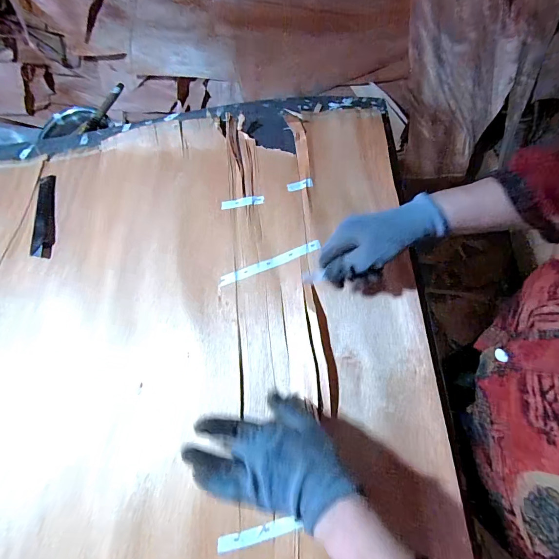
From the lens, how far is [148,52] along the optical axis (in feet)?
3.460

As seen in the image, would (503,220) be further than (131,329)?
No

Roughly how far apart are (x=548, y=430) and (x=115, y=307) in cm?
46.6

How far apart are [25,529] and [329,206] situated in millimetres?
533

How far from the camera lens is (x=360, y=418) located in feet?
1.270

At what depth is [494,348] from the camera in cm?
28.6

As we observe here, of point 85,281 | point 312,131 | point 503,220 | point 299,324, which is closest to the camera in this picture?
point 503,220

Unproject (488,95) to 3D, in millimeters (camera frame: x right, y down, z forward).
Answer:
(775, -683, 1209)

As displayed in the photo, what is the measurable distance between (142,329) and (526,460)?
1.347ft

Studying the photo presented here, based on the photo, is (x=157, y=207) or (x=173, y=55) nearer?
(x=157, y=207)

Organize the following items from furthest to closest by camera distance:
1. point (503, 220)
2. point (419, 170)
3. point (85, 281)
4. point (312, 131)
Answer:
point (419, 170), point (312, 131), point (85, 281), point (503, 220)

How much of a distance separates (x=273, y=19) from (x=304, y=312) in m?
1.234

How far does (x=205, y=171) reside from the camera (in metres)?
0.511

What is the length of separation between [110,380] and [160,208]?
0.812ft

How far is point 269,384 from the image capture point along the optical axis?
39.4 cm

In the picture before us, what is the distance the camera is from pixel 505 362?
26.9 cm

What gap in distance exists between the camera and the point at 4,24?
1.044 m

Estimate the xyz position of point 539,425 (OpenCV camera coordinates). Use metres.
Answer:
(0.174, 0.098, 0.218)

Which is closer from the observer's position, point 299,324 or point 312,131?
point 299,324

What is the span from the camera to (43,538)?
0.350 metres

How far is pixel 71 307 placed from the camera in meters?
0.453

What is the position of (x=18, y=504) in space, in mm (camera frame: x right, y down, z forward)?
(-295, 254, 368)

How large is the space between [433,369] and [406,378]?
3.7 centimetres
